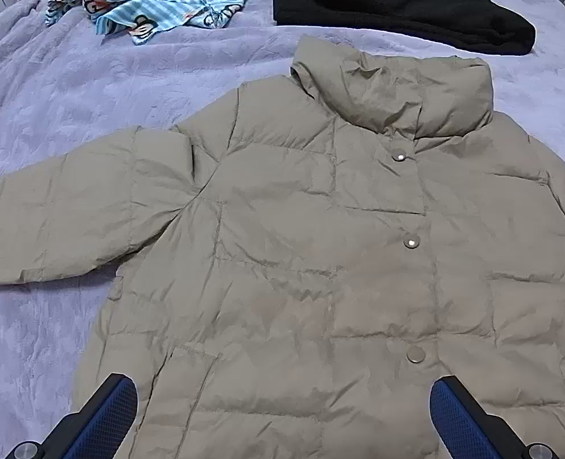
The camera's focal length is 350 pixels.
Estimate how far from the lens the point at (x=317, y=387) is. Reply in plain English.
Measured from the camera, the point at (x=317, y=387) is 8.9 in away.

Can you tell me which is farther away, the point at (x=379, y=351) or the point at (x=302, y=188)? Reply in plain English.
Between the point at (x=379, y=351) and the point at (x=302, y=188), the one lying at greater depth is the point at (x=302, y=188).

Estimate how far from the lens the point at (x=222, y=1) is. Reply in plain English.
In this image, the depth of the point at (x=222, y=1) is roughly 20.4 in.

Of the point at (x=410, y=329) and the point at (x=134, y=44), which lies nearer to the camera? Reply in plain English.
Of the point at (x=410, y=329) and the point at (x=134, y=44), the lower depth value goes to the point at (x=410, y=329).

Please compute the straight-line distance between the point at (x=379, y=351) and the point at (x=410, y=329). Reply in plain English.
The Euclidean distance from the point at (x=379, y=351) to the point at (x=410, y=329) measures 1.3 in.

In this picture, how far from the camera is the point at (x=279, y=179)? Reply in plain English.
Looking through the camera, the point at (x=279, y=179) is about 13.0 in away.

